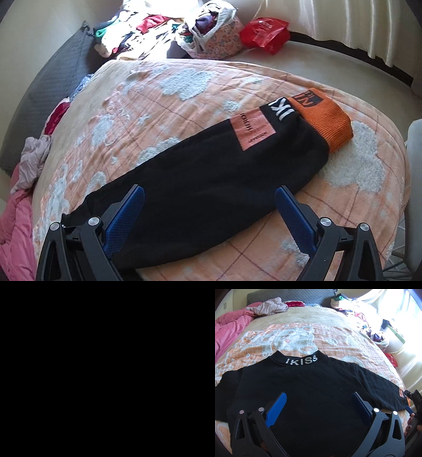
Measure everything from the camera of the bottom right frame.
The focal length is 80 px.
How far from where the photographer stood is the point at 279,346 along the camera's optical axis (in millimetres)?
266

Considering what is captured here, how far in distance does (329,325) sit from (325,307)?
109.6cm

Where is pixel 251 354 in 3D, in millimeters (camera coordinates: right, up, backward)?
(-261, 65, -222)

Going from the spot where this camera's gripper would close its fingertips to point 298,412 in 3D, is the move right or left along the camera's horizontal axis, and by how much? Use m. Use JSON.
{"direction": "left", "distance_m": 0.040}

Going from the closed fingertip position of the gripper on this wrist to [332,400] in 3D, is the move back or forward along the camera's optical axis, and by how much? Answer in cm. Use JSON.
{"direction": "forward", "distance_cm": 4.2}

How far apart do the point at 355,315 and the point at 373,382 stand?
154.6cm

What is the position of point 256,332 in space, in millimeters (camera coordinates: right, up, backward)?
(-347, 216, -307)

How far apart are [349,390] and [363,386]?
52 mm

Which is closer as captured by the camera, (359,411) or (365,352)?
(359,411)

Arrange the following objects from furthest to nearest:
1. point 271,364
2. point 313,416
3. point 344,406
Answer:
point 271,364
point 344,406
point 313,416

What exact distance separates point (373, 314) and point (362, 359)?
1712 mm

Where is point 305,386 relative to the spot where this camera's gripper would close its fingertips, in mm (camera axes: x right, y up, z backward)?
(-29, 1, -52)

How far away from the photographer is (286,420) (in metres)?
0.128

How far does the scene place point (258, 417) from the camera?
4.9 cm

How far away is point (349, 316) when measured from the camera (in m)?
1.137

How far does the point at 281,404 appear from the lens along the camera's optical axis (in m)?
0.092

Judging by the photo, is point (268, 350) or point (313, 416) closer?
point (313, 416)

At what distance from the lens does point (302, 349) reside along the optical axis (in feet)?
0.916

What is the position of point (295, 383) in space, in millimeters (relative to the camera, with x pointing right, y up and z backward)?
(-53, -28, -181)

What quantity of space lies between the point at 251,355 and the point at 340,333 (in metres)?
0.481

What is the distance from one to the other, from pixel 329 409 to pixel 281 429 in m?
0.112

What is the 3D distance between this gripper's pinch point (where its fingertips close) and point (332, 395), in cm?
6.4

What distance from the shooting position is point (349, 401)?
0.577ft

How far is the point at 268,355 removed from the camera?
9.27 inches

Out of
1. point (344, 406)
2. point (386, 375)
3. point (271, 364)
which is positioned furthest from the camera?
point (386, 375)

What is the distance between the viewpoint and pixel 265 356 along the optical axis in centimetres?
23.1

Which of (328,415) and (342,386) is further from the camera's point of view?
(342,386)
